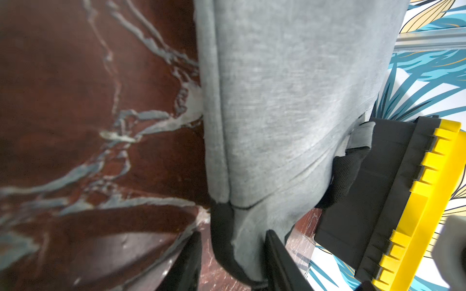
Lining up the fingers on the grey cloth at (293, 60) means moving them 0.9 inches to the right and 3.4 inches up.
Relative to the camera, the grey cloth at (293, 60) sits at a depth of 2.4 inches.
